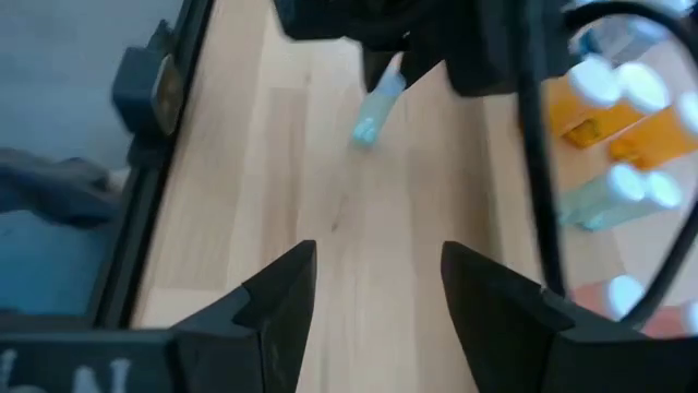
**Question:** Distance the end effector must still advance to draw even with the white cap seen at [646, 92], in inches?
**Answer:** 7.2 in along the approach axis.

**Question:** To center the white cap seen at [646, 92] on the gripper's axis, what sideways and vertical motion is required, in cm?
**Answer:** Shift 21.8 cm to the right and 3.7 cm up.

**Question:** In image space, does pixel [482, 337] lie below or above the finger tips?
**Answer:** Pixel [482, 337] appears below the finger tips in the camera image.

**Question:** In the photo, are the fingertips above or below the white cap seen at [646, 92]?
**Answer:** The fingertips appear below the white cap seen at [646, 92] in the photo.

